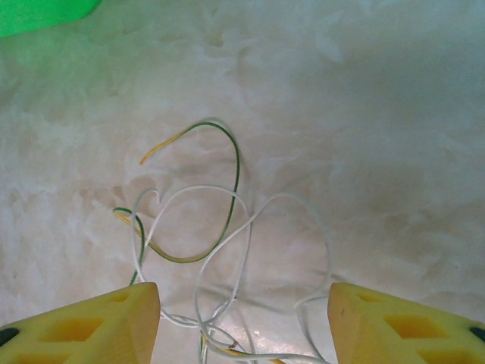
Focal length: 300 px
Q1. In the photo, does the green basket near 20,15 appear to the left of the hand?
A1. Yes.

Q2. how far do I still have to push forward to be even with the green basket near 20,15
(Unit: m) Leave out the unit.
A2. 0.177

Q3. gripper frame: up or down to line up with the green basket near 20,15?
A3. up

